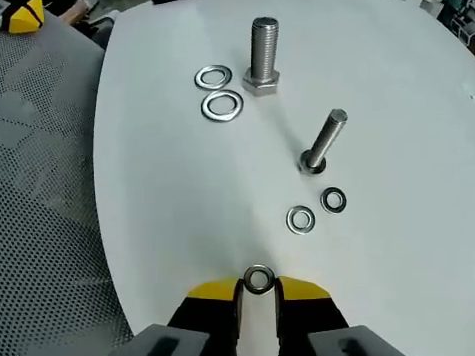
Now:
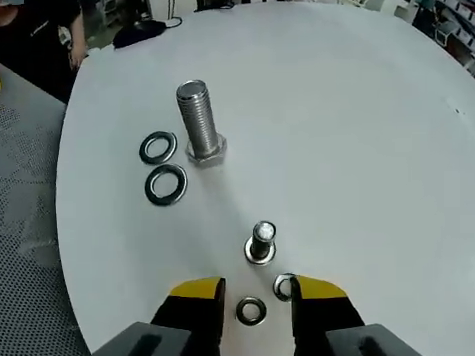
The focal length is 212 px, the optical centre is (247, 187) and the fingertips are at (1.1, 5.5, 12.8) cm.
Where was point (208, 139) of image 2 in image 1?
[268, 69]
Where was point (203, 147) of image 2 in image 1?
[262, 75]
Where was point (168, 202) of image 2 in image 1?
[225, 119]
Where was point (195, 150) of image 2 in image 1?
[253, 77]
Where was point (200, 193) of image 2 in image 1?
[256, 114]
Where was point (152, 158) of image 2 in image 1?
[208, 85]
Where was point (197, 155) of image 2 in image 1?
[255, 82]
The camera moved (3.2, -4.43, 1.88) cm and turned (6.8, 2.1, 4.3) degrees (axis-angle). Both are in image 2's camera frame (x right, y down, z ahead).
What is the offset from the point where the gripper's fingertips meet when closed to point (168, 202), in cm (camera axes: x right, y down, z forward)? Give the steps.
Match in image 1: (225, 119)
Lens distortion: small
With the camera's turn undone = (225, 119) rotated by (-6.8, -2.1, -4.3) degrees = (214, 148)
Parallax in y = 148 − 202 = -54 px
Pixels from centre = 148 − 187 = -39 px
Depth = (focal length × move down − pixels from centre × move ahead) / parallax = (212 × (-4.43) − (-39) × 1.88) / (-54) = (-939.16 − (-73.32)) / (-54) = -865.84 / (-54) = 16.0 cm
Right of the camera ≈ -6.3 cm
Down from the camera ≈ 1.2 cm
Offset = (right, down, depth) − fingertips = (-6.3, 1.2, 16.0) − (1.1, 5.5, 12.8) = (-7.4, -4.3, 3.2) cm
Would the fingertips close on that exact spot? no
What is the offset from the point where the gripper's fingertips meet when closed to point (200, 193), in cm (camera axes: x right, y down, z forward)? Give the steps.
Match in image 1: (256, 114)
Lens distortion: small
With the camera's turn undone = (256, 114) rotated by (-6.8, -2.1, -4.3) degrees = (244, 141)
Parallax in y = 141 − 193 = -52 px
Pixels from centre = 141 − 187 = -46 px
Depth = (focal length × move down − pixels from centre × move ahead) / parallax = (212 × (-4.43) − (-46) × 1.88) / (-52) = (-939.16 − (-86.48)) / (-52) = -852.68 / (-52) = 16.4 cm
Right of the camera = (x − centre x) × depth / focal length = (200 − 247) × 16.4 / 212 = -3.6 cm
Down from the camera = (y − centre y) × depth / focal length = (193 − 187) × 16.4 / 212 = 0.5 cm
Offset = (right, down, depth) − fingertips = (-3.6, 0.5, 16.4) − (1.1, 5.5, 12.8) = (-4.7, -5.0, 3.6) cm
Would the fingertips close on that exact spot? no
